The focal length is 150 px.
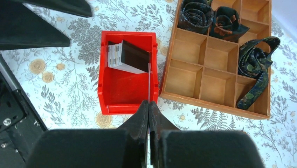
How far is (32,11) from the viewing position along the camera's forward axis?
0.185m

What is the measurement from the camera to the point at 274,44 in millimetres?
355

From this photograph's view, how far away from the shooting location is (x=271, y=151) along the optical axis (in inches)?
14.83

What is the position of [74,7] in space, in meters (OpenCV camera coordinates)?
(-0.071, -0.073, 0.140)

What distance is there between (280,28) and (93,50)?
1.853 feet

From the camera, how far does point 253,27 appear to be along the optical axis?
16.58 inches

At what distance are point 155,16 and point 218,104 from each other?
298 mm

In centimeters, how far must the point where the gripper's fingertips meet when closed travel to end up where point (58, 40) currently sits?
15.0

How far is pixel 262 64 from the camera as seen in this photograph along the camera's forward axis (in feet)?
1.104

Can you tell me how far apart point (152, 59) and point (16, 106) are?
1.066 feet

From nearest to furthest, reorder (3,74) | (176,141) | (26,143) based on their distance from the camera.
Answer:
(176,141)
(26,143)
(3,74)

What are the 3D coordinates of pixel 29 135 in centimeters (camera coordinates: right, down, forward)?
(-27.0, 11.3, 33.6)

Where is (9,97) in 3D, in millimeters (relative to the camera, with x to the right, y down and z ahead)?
(-321, 26, 343)

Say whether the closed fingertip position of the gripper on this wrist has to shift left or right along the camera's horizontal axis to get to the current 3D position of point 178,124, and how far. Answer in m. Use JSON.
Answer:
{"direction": "right", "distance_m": 0.070}

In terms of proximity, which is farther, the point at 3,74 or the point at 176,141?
the point at 3,74

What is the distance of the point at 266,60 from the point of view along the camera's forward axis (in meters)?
0.346

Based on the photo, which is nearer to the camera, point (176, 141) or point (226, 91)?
point (176, 141)

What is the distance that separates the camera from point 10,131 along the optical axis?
0.334m

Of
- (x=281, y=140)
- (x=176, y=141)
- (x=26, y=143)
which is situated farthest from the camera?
(x=281, y=140)

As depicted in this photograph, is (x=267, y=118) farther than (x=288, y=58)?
No

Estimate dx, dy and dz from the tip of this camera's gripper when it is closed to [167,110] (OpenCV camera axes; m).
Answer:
(0.044, 0.043, 0.229)

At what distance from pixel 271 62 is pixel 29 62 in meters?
0.582

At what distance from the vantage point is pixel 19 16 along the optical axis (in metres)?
0.175

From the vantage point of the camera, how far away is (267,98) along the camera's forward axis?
14.11 inches

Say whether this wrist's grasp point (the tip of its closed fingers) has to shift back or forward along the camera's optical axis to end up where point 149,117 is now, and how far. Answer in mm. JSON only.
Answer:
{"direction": "back", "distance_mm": 46}

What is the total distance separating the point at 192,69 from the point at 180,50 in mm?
66

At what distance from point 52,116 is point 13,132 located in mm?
85
